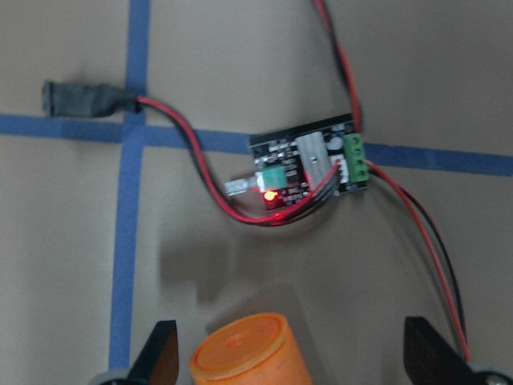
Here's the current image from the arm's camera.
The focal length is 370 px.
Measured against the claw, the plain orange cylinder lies left.
